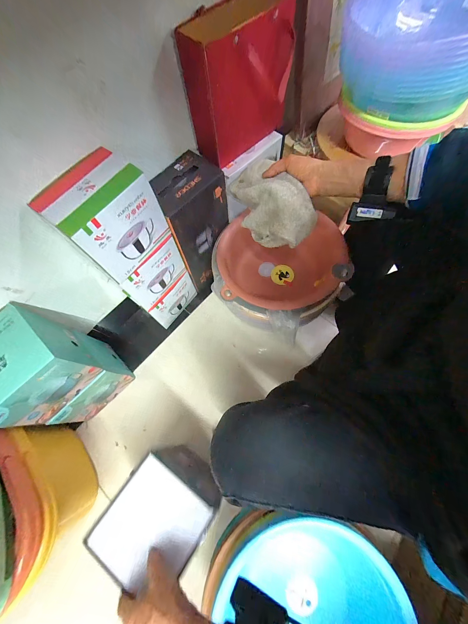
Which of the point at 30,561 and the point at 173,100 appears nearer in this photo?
the point at 30,561

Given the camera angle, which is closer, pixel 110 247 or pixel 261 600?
pixel 261 600

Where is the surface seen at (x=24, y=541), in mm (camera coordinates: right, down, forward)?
(-367, 403, 420)

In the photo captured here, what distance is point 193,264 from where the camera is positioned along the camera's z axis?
0.70 m

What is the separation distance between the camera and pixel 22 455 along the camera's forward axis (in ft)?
1.59

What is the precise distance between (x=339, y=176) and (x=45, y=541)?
85.7 centimetres

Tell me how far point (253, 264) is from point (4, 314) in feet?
2.02

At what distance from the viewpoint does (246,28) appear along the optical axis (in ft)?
1.35

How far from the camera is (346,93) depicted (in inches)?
22.49

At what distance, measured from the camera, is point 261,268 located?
29.51 inches

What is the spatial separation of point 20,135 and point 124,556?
0.69m

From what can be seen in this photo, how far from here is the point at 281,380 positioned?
0.73 meters

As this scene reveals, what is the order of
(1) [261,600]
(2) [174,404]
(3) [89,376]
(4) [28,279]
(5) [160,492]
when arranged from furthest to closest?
1. (2) [174,404]
2. (3) [89,376]
3. (4) [28,279]
4. (5) [160,492]
5. (1) [261,600]

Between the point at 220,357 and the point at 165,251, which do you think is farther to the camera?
the point at 220,357

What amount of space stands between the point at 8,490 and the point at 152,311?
1.449 feet

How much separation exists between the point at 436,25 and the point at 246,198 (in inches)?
21.59

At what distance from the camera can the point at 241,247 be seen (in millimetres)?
721

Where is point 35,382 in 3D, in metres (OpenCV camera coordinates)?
(-0.367, 0.129, 0.441)

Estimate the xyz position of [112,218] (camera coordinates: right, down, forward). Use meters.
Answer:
(-0.206, -0.159, 0.405)

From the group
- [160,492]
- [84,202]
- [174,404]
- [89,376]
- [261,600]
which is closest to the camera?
[261,600]

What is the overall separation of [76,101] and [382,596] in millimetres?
993

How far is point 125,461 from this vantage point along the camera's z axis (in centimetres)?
66.8

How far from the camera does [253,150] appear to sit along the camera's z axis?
23.31 inches
